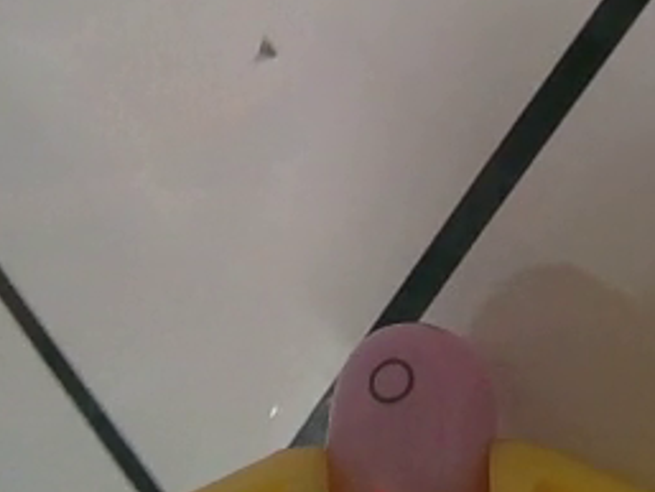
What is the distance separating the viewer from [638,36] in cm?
9.0

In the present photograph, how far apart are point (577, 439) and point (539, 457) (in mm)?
11

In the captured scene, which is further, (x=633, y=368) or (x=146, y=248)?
(x=146, y=248)

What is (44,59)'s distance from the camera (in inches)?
5.56

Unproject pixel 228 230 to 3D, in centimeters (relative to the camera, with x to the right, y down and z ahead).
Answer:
(-1.2, -0.2, 12.3)

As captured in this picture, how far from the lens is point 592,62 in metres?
0.092

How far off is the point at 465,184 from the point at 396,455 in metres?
0.029

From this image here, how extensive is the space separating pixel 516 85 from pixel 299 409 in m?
0.045

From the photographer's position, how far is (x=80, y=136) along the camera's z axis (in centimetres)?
13.8

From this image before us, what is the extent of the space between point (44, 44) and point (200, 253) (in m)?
0.040

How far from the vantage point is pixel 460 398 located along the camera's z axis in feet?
0.296

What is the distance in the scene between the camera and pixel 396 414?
89 millimetres

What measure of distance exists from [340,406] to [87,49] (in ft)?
0.222

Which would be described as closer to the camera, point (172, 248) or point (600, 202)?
point (600, 202)

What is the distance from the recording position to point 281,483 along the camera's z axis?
0.085 m

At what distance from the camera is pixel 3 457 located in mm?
153

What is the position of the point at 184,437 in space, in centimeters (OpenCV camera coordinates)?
(-1.8, 2.3, 13.0)

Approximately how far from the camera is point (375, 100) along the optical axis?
10.8cm

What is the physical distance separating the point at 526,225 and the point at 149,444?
0.202 feet

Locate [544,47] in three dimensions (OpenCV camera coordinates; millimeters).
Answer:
(21, -19, 95)

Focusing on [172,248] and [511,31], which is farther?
[172,248]
